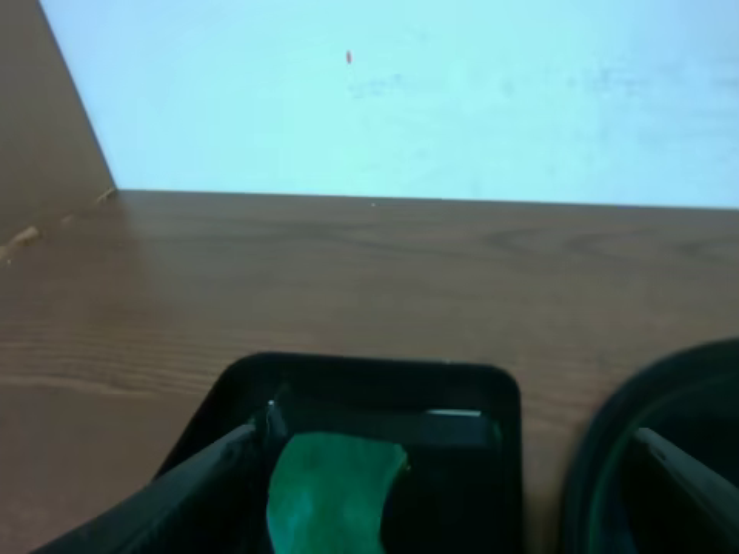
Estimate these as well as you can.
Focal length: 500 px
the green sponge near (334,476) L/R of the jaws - left
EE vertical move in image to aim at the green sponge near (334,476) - down
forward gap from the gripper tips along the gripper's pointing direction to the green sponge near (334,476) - 11.8 cm
